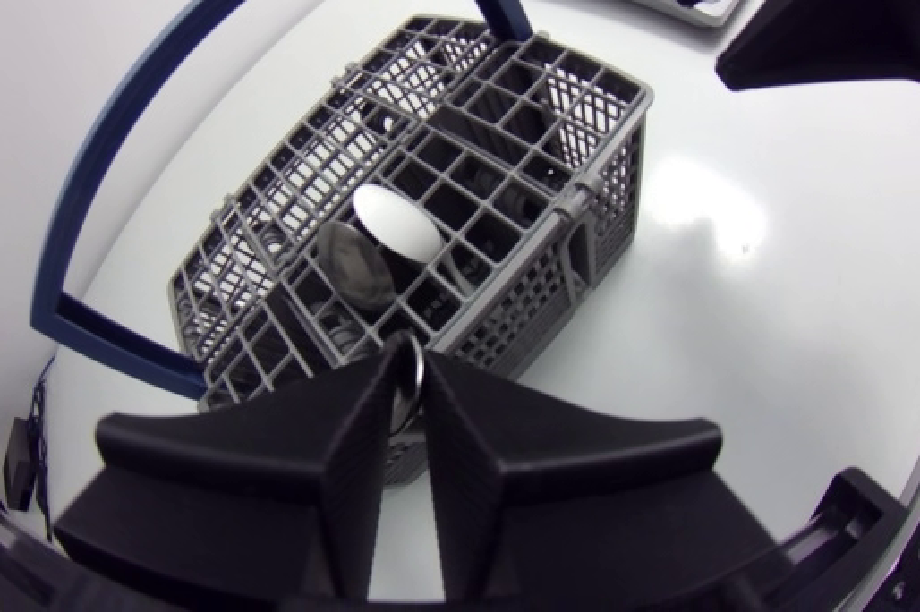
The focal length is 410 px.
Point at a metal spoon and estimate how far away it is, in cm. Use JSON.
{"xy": [351, 263], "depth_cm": 12.6}
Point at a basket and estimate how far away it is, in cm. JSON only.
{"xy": [491, 126], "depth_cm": 14.5}
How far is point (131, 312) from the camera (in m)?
0.446
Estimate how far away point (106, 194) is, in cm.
52.5
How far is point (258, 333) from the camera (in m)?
0.153
